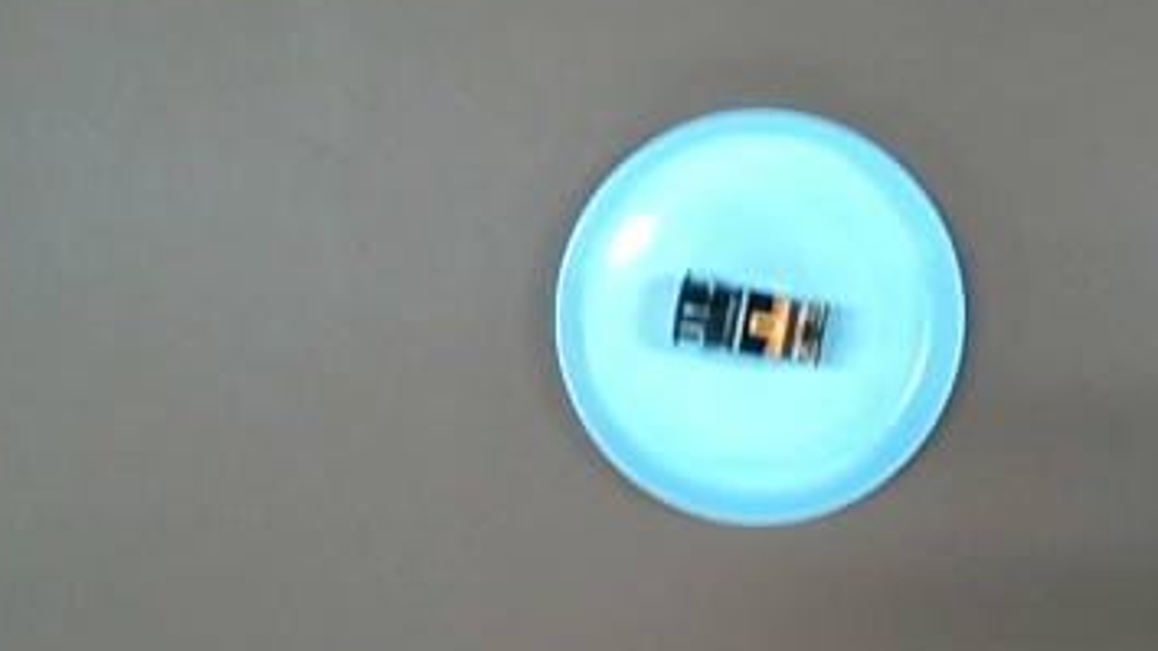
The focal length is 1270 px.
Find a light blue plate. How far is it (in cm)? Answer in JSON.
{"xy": [760, 197], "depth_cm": 58.1}
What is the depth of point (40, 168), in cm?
58.4
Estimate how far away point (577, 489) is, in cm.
60.4
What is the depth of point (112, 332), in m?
0.59
